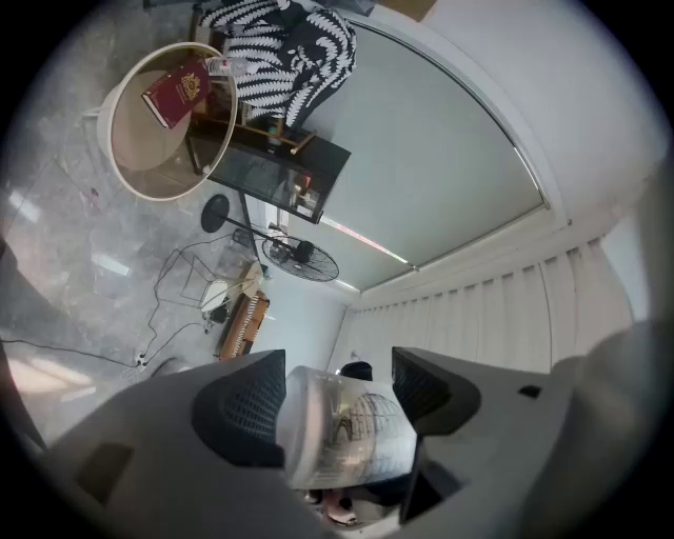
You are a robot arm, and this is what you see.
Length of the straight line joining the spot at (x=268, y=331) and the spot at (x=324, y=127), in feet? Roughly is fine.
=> 14 ft
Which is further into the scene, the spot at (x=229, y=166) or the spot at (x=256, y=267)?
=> the spot at (x=256, y=267)
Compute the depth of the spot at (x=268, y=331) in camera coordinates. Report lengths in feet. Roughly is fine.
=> 13 ft
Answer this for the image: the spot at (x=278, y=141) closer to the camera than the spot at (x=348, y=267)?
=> yes
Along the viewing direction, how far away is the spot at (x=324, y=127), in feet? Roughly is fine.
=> 3 ft
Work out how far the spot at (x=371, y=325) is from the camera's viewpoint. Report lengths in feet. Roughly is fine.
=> 11 ft
